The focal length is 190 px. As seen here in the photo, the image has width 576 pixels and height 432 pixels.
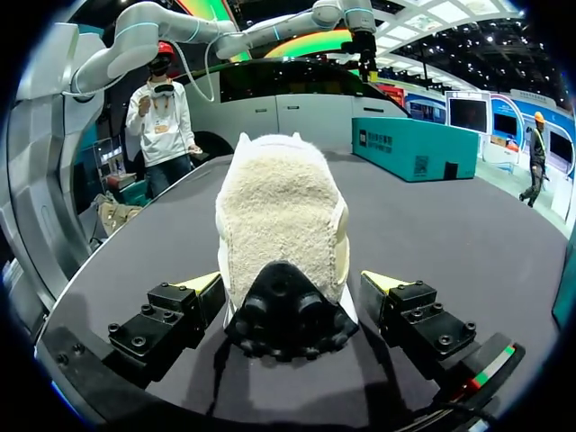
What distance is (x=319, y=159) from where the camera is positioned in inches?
2.88

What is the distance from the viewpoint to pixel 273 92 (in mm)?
2211

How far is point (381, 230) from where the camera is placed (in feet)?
0.71

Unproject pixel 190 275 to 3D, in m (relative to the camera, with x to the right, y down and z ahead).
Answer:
(-0.106, 0.072, 0.169)

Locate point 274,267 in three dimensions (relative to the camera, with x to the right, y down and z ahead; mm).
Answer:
(-6, 22, 66)

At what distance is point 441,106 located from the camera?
12.892 ft

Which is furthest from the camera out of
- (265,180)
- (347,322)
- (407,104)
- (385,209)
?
(407,104)

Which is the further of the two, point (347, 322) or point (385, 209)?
point (385, 209)

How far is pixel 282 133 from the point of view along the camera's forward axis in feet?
7.84

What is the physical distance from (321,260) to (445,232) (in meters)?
0.22

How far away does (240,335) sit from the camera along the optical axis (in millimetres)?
93

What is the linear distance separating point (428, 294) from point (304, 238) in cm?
6.1

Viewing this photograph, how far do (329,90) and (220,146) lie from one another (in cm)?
168.0

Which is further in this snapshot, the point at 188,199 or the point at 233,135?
the point at 233,135

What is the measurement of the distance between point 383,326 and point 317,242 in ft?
0.18

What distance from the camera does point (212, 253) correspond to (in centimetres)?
20.5

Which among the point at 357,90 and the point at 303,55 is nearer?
the point at 357,90

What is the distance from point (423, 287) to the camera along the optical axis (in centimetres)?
6.6

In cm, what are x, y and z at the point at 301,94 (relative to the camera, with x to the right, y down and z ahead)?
(12.9, -147.5, 220.4)

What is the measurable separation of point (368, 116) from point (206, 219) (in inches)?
108.63

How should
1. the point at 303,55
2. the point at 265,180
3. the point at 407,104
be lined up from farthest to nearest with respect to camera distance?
the point at 407,104 > the point at 303,55 > the point at 265,180

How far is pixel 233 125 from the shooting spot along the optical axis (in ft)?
7.49

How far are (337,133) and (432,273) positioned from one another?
2.60 m
